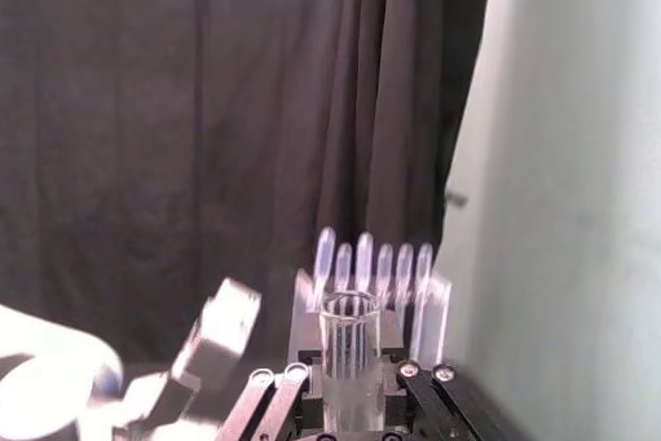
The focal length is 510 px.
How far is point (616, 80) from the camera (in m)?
0.823
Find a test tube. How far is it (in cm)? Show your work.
Location: (352, 411)
Edge pixels: (322, 362), (380, 360)
Size in pixels = sqrt((380 - 322)**2 + (362 - 360)**2) = 58 px
Real size ~ 1.7 cm
Depth = focal length * real size / size in pixels = 510 * 1.7 / 58 = 14.9 cm
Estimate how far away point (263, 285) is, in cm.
119.4
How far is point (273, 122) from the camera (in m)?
1.144
